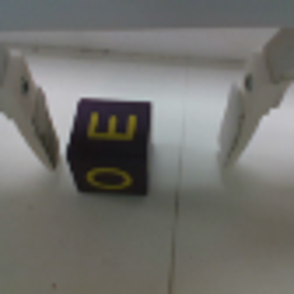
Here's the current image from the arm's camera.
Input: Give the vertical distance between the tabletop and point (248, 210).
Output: around 0.0 cm
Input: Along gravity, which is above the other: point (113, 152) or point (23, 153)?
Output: point (113, 152)
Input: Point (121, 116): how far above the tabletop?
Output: around 3.5 cm
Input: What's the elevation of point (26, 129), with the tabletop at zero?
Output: around 3.5 cm
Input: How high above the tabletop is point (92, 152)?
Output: around 3.4 cm
